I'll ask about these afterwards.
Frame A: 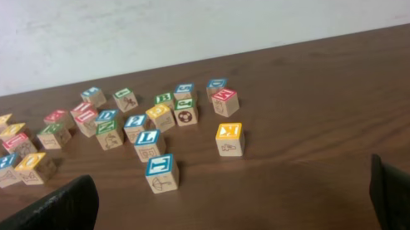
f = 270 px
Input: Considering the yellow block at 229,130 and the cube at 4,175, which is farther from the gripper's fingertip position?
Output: the cube
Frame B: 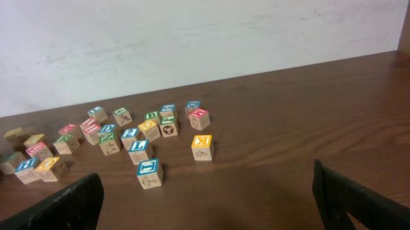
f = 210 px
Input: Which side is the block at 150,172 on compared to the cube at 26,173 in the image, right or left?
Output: right
